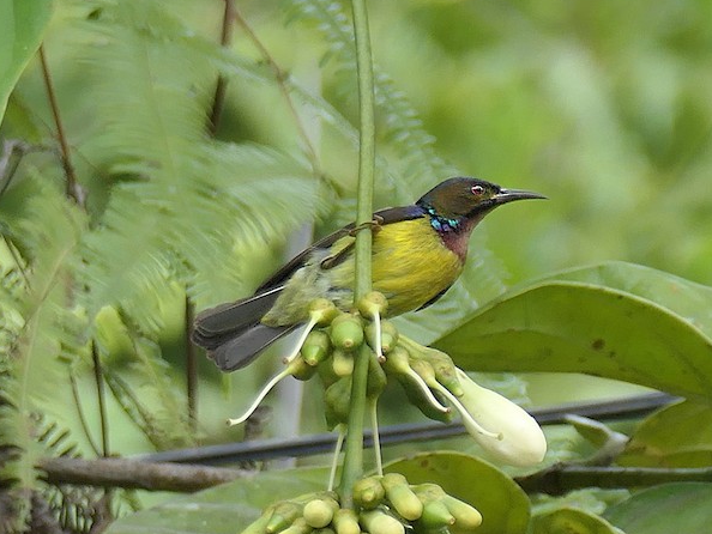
For the perched sunbird, the width is 3.8 cm.
Checking the perched sunbird against the large green leaf located at (632,332), the one with less depth is the large green leaf.
Tip to tip, the perched sunbird measures about 14.3 cm.
From where the picture was taken, the thin brown twig located at (65,468) is about 83.1 cm away.
The segment joining the perched sunbird located at (329,268) and the thin brown twig located at (65,468) has a length of 13.5 cm.
